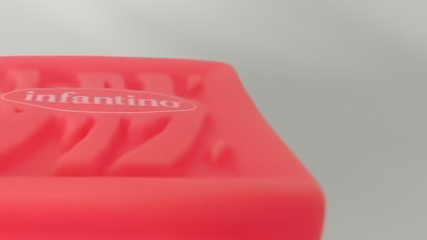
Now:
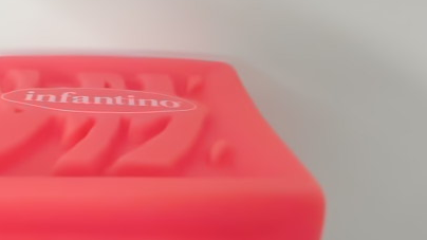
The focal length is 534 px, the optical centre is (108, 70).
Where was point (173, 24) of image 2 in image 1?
[160, 2]
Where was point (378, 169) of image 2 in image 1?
[269, 78]
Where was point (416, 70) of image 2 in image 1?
[285, 25]
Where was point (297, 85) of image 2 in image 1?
[224, 33]
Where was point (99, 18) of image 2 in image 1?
out of view
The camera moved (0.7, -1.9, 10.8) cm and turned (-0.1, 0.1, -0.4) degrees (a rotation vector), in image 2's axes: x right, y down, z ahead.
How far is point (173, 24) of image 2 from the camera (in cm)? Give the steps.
Same point in image 1: (160, 2)
Lens distortion: small
With the camera's turn undone = (160, 2) rotated by (0.1, -0.1, 0.4) degrees = (160, 1)
Shift in y = 1 - 24 = -23 px
Pixels from centre = 1 - 70 = -69 px
Depth = (focal length · move down - pixels from centre · move ahead) / shift = (534 · (-1.9) - (-69) · 10.8) / (-23) = (-1014.6 - (-745.2)) / (-23) = -269.4 / (-23) = 11.7 cm
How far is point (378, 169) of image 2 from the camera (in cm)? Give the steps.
Same point in image 1: (269, 78)
Lens distortion: small
With the camera's turn undone = (269, 78) rotated by (0.1, -0.1, 0.4) degrees = (268, 78)
Shift in x = 268 - 378 = -110 px
Pixels from centre = 268 - 108 = 160 px
Depth = (focal length · move right - pixels from centre · move ahead) / shift = (534 · 0.7 - 160 · 10.8) / (-110) = (373.8 - 1728) / (-110) = -1354.2 / (-110) = 12.3 cm
